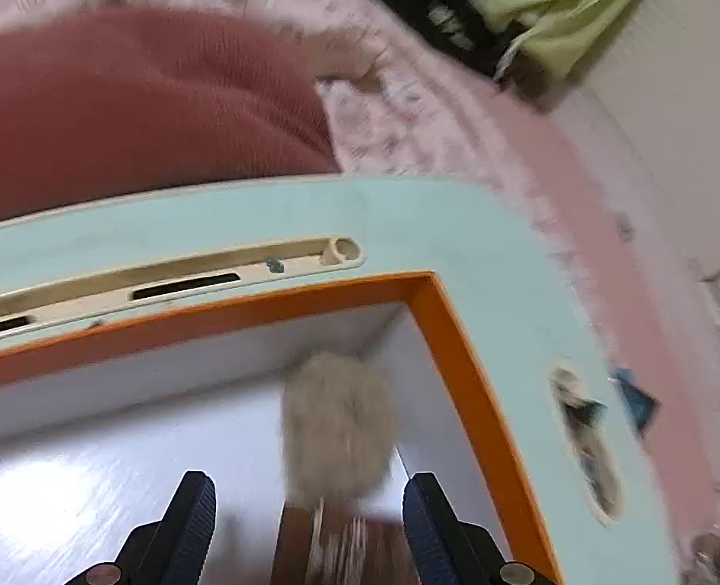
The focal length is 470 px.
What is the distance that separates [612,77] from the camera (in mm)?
789

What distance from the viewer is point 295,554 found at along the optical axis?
145 mm

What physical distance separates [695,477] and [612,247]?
1.287 ft

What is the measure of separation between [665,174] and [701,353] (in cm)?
32.6

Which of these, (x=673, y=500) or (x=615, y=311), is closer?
(x=673, y=500)

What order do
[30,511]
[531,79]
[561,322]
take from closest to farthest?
1. [30,511]
2. [561,322]
3. [531,79]

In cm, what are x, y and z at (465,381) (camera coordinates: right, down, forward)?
(3.6, 2.9, 15.6)

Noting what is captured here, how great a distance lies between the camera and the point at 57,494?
0.418 ft

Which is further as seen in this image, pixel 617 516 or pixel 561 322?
pixel 561 322

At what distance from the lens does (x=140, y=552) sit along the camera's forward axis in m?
0.067

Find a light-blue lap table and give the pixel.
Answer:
[171,228]

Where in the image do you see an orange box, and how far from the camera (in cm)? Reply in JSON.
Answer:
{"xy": [450, 343], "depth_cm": 16.1}

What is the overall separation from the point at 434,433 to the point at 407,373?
2.5 centimetres

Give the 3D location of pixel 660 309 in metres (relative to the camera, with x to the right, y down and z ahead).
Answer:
(0.559, 0.007, 0.745)

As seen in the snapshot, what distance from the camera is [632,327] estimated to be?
0.622 meters

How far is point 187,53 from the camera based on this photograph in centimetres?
25.4

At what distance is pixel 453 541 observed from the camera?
0.078m

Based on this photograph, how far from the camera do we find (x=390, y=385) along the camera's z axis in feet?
0.605

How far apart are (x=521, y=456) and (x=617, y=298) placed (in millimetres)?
528

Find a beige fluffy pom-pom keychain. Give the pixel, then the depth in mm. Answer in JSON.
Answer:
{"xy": [339, 427], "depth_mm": 170}
